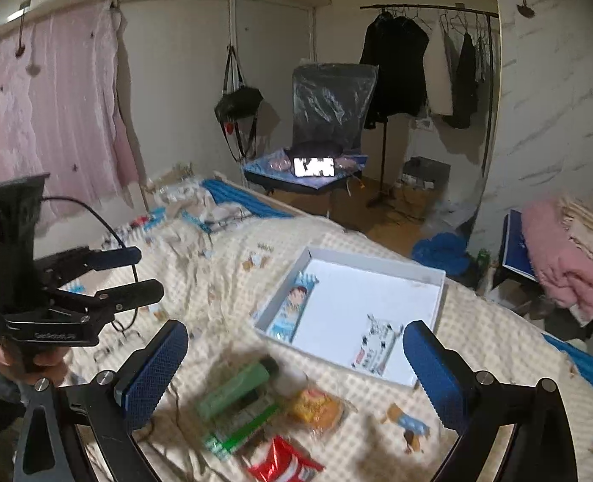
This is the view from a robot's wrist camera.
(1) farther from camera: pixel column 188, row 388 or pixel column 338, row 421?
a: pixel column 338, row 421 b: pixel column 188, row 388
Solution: b
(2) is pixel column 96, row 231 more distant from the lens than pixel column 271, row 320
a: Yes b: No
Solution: a
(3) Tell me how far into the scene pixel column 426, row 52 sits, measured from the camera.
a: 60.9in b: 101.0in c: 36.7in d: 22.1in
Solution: c
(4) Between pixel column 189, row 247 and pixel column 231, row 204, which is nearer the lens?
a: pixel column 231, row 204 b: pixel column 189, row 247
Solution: b
